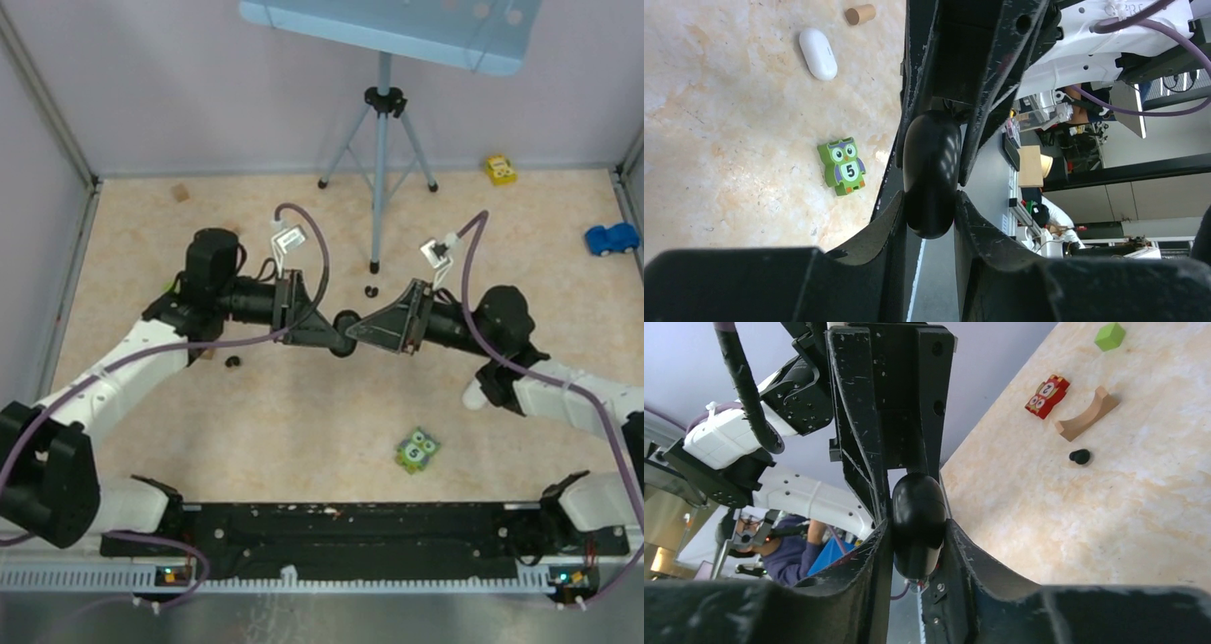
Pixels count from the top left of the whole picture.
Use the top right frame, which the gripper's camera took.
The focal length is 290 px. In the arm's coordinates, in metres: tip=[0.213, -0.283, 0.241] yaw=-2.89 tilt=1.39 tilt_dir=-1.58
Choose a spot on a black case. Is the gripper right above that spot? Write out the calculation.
Black case: pixel (931, 174)
Going straight down, the gripper lands at: (741, 235)
Offset right in the picture ≈ -0.030 m, after correcting for the viewing angle (in raw pixels, the point is right of the landing spot)
Offset up in the picture ≈ -0.001 m
Picture right, in the arm's axes = (cos(yaw), sin(yaw)) = (cos(-2.89), sin(-2.89)) = (-0.969, -0.249)
Picture up, in the arm's axes = (-sin(yaw), cos(yaw)) = (0.249, -0.969)
Move = offset right × picture right + offset up × picture up = -0.030 × (-0.969, -0.249) + (-0.001) × (0.249, -0.969) = (0.029, 0.008) m
Goal = tip + move = (0.213, -0.283) + (0.029, 0.008) = (0.242, -0.275) m
Distance to move = √(0.029² + 0.008²) = 0.030 m
Lined up (within 0.02 m)? 0.030 ≥ 0.02, so no
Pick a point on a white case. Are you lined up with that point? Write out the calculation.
White case: pixel (818, 54)
Going straight down, the gripper lands at: (741, 235)
Offset right in the picture ≈ 0.027 m
Offset up in the picture ≈ 0.224 m
Picture right, in the arm's axes = (cos(yaw), sin(yaw)) = (cos(-2.89), sin(-2.89)) = (-0.969, -0.249)
Picture up, in the arm's axes = (-sin(yaw), cos(yaw)) = (0.249, -0.969)
Move = offset right × picture right + offset up × picture up = 0.027 × (-0.969, -0.249) + 0.224 × (0.249, -0.969) = (0.030, -0.224) m
Goal = tip + move = (0.213, -0.283) + (0.030, -0.224) = (0.243, -0.507) m
Distance to move = √(0.030² + (-0.224)²) = 0.226 m
Lined up (within 0.02 m)? 0.226 ≥ 0.02, so no
